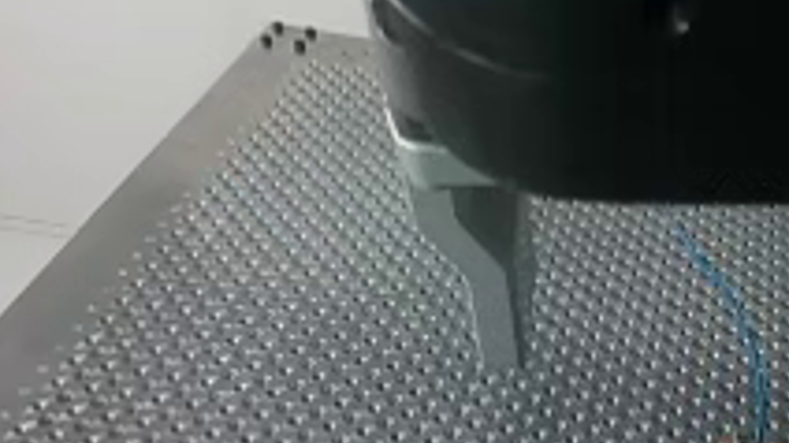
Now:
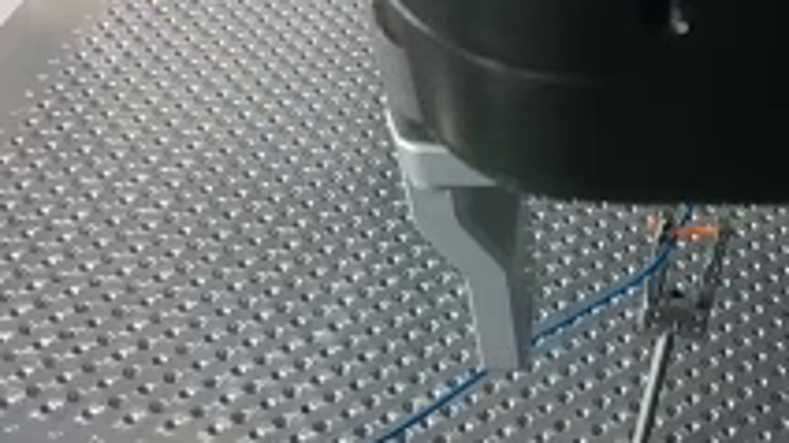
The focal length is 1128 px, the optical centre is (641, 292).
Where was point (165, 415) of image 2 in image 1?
out of view
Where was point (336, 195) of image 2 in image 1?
[413, 377]
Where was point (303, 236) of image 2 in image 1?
[377, 421]
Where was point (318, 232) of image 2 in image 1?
[392, 417]
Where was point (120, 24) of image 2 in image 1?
[217, 201]
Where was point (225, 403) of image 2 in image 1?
out of view
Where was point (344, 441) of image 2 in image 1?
out of view
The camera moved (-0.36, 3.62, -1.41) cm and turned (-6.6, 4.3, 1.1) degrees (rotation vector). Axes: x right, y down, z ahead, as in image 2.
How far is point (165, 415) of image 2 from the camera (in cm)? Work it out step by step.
Same point in image 1: out of view, so can't triangulate
Depth ≈ 56.4 cm
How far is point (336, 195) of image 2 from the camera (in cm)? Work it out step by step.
Same point in image 1: (413, 377)
Lens distortion: small
With the camera's turn undone = (413, 377) rotated by (6.6, -4.3, -1.1) degrees = (324, 252)
Parallax in y = 252 − 195 = 57 px
Pixels from centre = 252 − 292 = -40 px
Depth = (focal length × move down − pixels from centre × move ahead) / parallax = (1128 × 3.62 − (-40) × (-1.41)) / 57 = (4083.36 − 56.4) / 57 = 4026.96 / 57 = 70.6 cm
